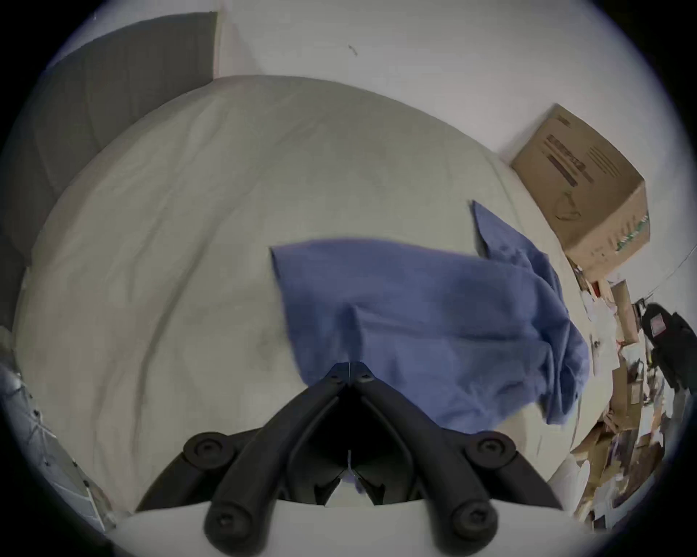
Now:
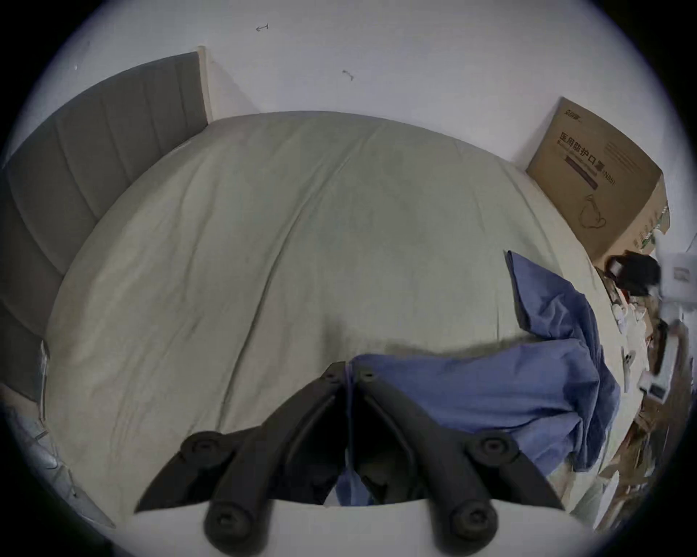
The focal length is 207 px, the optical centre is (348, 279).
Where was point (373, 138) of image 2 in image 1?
[363, 105]
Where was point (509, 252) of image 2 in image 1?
[473, 202]
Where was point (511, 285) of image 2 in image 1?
[472, 225]
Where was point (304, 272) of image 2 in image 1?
[286, 175]
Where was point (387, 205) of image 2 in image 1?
[365, 147]
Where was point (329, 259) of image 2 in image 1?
[308, 170]
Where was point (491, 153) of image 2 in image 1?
[476, 141]
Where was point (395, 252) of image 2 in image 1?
[365, 175]
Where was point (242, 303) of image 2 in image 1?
[229, 190]
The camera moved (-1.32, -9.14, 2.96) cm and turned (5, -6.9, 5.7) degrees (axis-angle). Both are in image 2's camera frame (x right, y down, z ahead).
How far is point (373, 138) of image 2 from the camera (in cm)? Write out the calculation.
Same point in image 1: (363, 105)
Lens distortion: too large to triangulate
Depth by eye ≈ 46.1 cm
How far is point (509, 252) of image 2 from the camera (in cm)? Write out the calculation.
Same point in image 1: (473, 202)
Lens distortion: too large to triangulate
Depth by eye ≈ 27.3 cm
